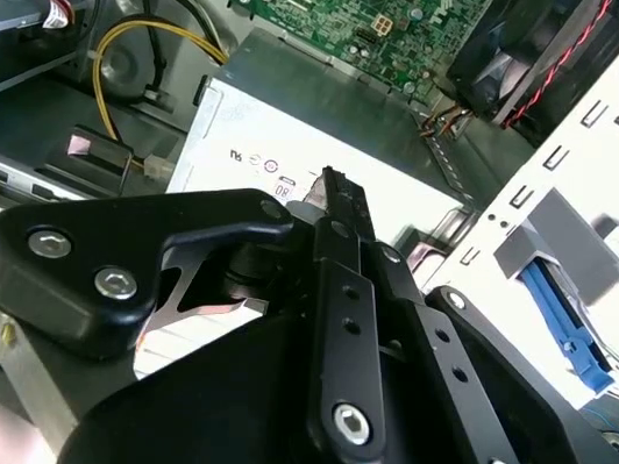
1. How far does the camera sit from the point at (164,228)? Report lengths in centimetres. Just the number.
8.9
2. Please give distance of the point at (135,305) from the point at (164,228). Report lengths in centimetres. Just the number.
2.2
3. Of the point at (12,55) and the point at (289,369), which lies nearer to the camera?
point at (289,369)
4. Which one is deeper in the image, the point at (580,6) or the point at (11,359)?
point at (580,6)
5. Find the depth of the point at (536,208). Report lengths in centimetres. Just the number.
37.1
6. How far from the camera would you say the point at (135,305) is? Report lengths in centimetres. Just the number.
7.1
